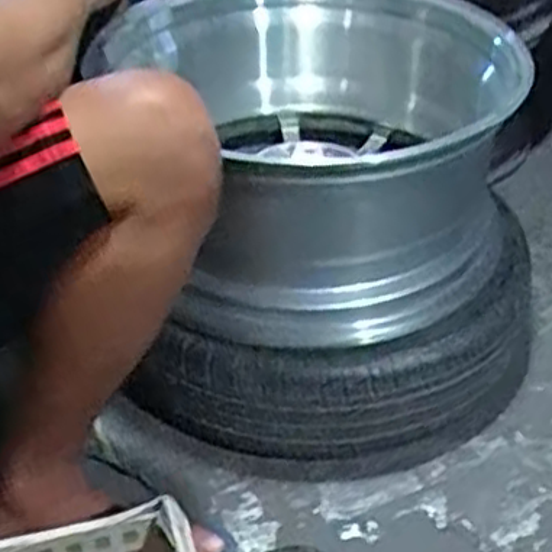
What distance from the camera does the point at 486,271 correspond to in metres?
1.022

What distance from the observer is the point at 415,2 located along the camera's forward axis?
1.084 m

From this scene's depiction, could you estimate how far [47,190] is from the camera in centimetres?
73.9

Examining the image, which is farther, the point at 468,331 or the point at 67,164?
the point at 468,331

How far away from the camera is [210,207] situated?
76.7 centimetres

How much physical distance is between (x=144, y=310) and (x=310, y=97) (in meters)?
0.414

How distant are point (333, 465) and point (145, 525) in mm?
277

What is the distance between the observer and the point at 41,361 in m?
0.916

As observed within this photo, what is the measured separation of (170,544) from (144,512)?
0.036m

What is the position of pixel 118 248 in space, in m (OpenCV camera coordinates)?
(-0.129, -0.022, 0.745)

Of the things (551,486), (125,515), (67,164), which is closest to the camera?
(67,164)

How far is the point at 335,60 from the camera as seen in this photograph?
3.526 ft

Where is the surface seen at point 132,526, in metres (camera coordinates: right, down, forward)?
(-0.126, 0.220, 0.780)

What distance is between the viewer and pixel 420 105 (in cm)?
107.0

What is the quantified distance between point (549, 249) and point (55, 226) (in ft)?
2.614

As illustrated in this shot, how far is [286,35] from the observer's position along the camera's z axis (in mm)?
1092

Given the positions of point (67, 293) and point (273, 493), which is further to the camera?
point (273, 493)

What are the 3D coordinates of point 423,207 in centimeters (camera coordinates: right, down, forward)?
(15.6, -7.2, 94.4)

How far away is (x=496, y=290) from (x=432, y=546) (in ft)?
0.996

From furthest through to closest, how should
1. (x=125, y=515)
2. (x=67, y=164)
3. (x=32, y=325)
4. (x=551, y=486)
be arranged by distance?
(x=551, y=486), (x=32, y=325), (x=125, y=515), (x=67, y=164)

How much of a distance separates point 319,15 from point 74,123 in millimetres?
411

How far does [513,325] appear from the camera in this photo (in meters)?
1.021
